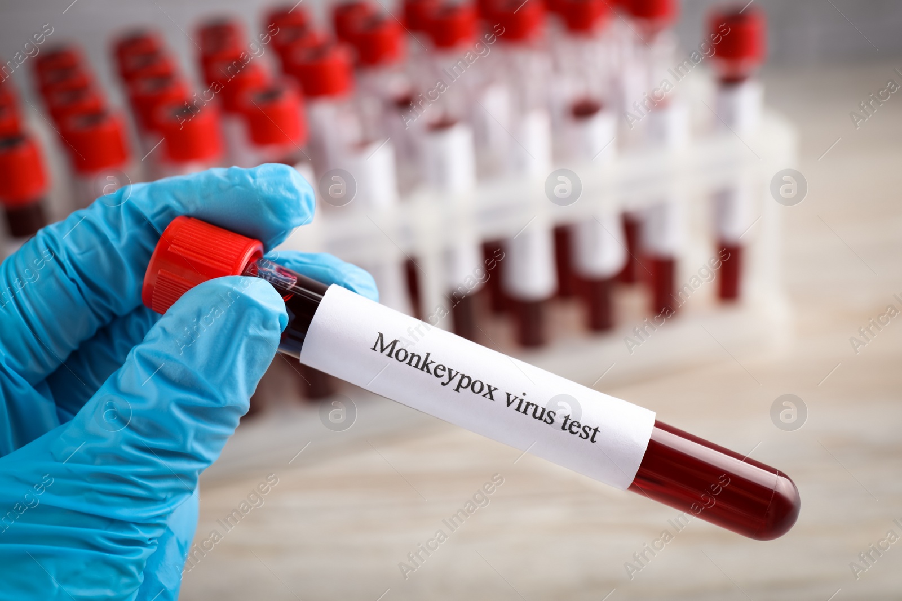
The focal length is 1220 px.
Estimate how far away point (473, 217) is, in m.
0.257
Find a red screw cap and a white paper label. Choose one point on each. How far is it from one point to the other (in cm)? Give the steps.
Red screw cap: at (194, 259), depth ≈ 17.9 cm
White paper label: at (476, 387), depth ≈ 17.6 cm
Offset across the image ≈ 4.5 cm
Depth offset = 17.9 - 17.6 = 0.3 cm
Total distance = √(offset across the image² + depth offset²) = √(4.5² + 0.3²) = 4.5 cm
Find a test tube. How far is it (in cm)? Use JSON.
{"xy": [471, 392], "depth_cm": 17.6}
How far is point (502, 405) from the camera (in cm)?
17.7
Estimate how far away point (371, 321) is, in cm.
17.6
